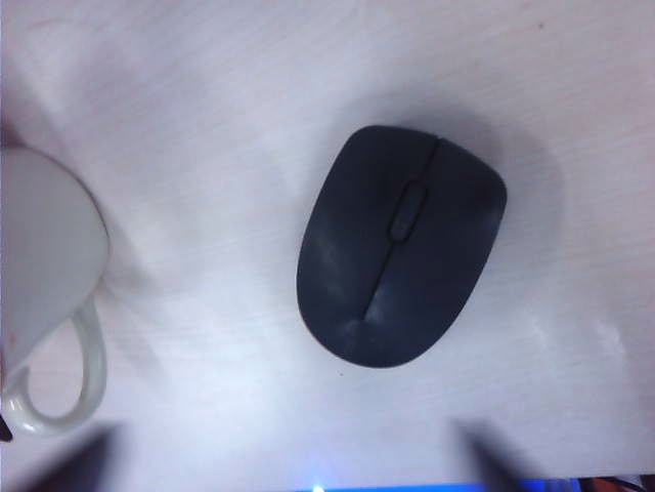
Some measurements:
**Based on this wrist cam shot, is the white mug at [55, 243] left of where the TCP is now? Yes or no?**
yes

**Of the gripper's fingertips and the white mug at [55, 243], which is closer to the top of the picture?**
the white mug at [55, 243]

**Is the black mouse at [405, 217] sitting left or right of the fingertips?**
right

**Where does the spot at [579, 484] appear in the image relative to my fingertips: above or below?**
below

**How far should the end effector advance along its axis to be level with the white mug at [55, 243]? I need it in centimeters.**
9.8 cm

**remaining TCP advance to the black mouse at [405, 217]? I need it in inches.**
2.8 in

